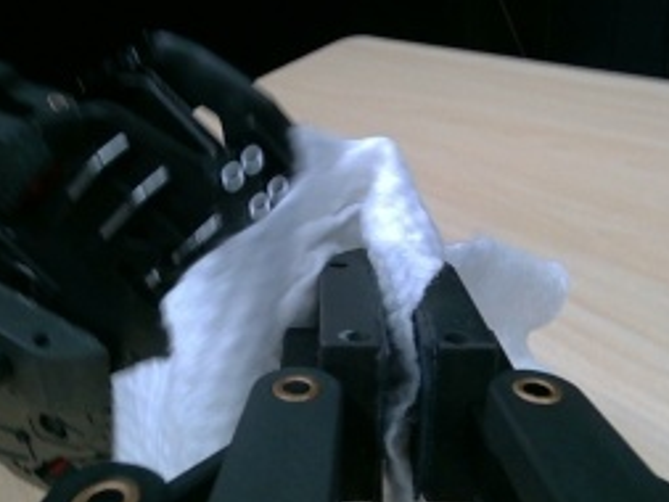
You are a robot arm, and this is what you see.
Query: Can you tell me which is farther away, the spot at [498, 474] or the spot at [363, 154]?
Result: spot at [363, 154]
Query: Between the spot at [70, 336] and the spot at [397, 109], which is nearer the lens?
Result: spot at [70, 336]
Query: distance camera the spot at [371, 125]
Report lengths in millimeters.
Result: 446
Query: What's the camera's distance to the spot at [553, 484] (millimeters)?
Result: 53
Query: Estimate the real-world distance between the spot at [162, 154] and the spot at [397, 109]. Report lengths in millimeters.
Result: 356
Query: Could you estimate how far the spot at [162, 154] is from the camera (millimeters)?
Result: 127
